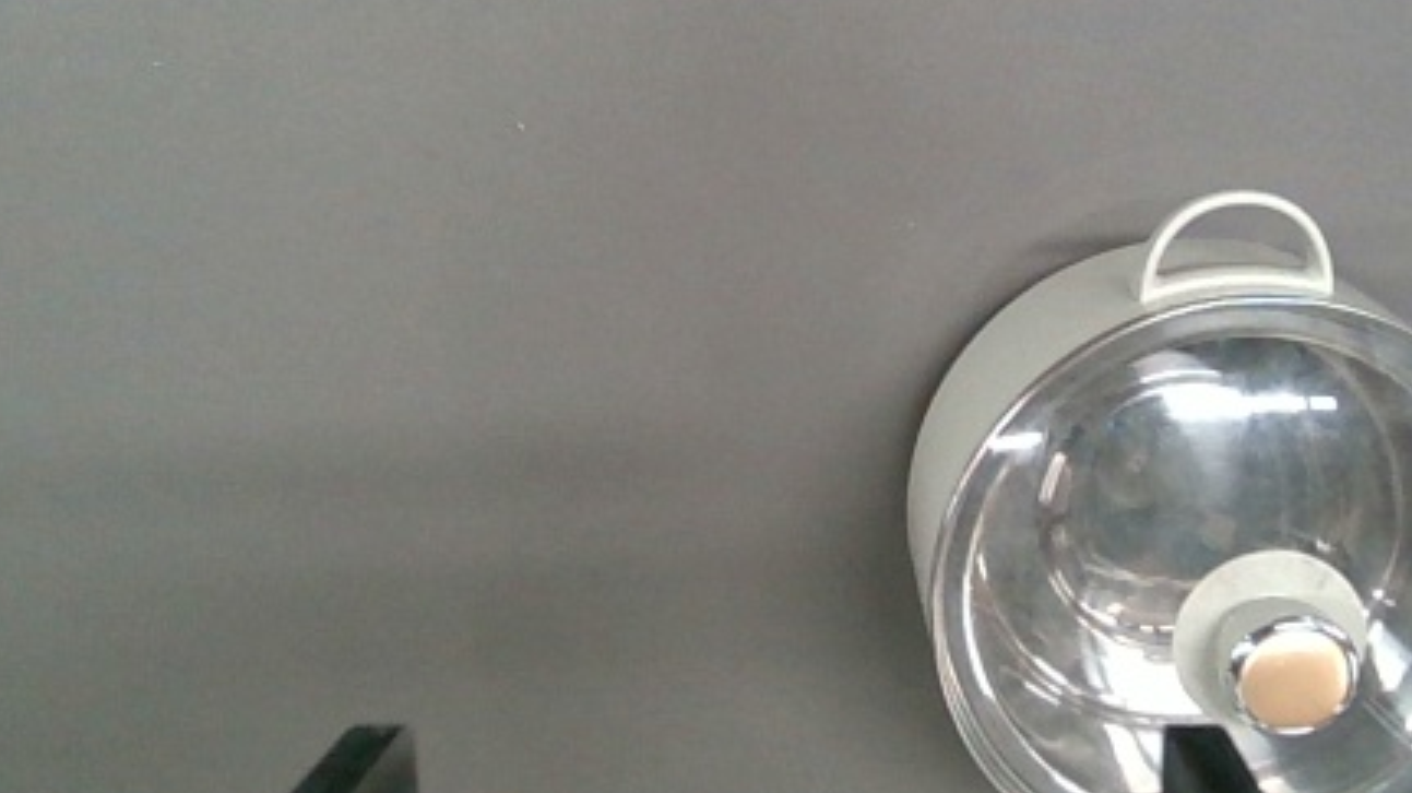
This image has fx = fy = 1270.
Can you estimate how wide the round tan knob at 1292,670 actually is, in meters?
0.042 meters
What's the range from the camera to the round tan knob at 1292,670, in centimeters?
It's 42.2 centimeters away.
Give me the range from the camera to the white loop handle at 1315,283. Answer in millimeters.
Roughly 467 millimeters from the viewpoint.
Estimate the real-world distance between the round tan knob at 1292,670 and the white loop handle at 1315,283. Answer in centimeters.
14.0 centimeters
